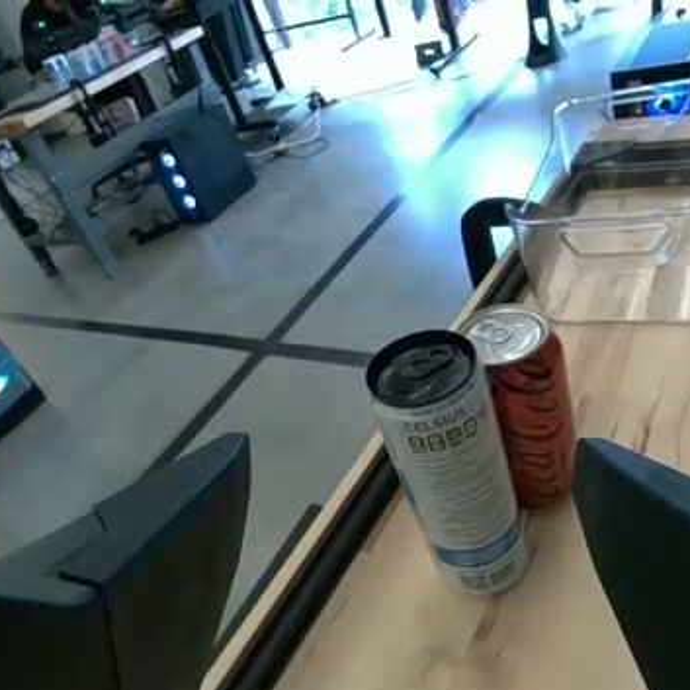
Question: If the image is split into two equal columns numbered 0 and 1 from the right, which holds the red can @ (511, 333), column 0 or column 1?
Answer: column 0

Question: In the camera's view, which direction should the gripper travel to get farther from the red can @ (511, 333), left or right?
Answer: left

